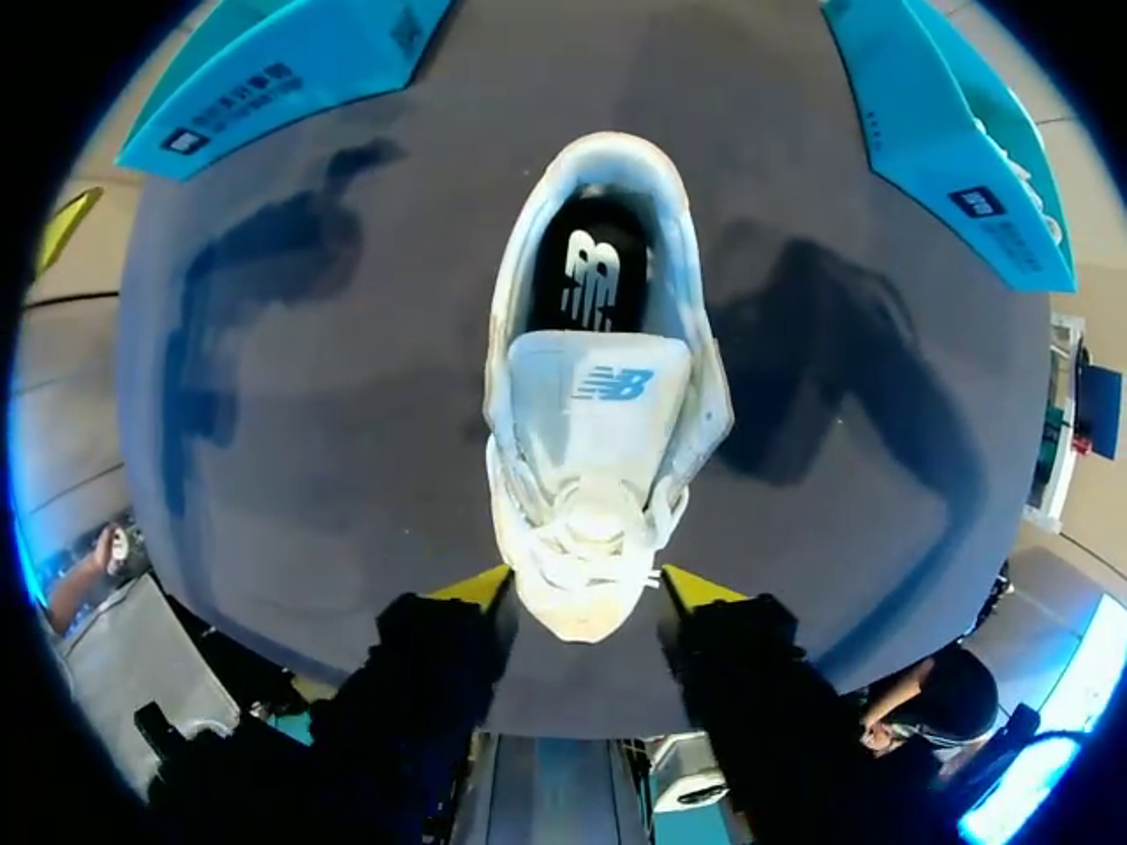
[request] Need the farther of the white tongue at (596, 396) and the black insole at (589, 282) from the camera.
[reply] It's the black insole.
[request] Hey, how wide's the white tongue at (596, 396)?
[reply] It's about 6.1 centimeters across.
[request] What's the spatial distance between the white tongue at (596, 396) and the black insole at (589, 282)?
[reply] It comes to 8.5 centimeters.
